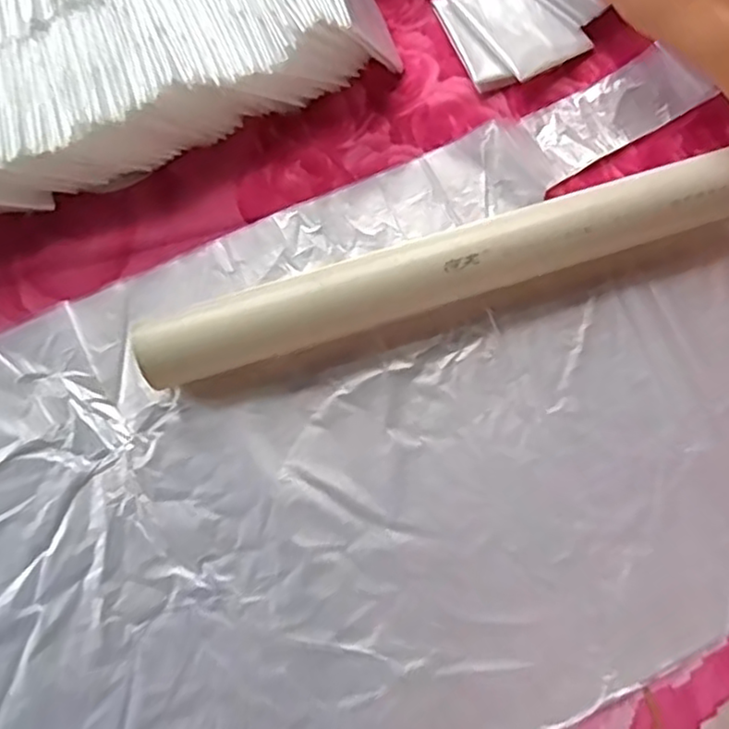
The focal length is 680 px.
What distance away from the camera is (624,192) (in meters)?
0.349

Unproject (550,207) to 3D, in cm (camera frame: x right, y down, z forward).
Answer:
(10.4, -8.7, 35.5)

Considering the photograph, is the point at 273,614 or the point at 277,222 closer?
the point at 273,614

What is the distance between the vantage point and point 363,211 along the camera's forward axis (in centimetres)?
41.1

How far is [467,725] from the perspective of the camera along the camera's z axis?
347mm

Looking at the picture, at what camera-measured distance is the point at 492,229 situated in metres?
0.359

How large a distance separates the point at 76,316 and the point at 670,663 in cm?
36.9

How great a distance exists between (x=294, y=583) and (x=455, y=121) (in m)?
0.283

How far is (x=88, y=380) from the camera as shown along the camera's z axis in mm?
411

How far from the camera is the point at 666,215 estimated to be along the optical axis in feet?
1.143

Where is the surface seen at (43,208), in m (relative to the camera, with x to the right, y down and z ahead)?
(-0.193, -0.100, 0.437)

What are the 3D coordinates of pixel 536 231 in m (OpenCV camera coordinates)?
(0.095, -0.073, 0.352)

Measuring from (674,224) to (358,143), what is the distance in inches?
7.84

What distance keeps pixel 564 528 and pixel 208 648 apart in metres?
0.187

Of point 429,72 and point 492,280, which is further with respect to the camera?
point 429,72

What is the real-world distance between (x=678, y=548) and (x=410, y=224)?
9.10 inches

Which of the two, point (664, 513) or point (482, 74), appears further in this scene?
point (482, 74)

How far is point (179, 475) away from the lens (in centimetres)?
38.7

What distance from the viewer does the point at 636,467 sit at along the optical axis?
1.165 ft

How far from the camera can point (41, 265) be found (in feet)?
1.417

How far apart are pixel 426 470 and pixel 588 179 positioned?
0.199m
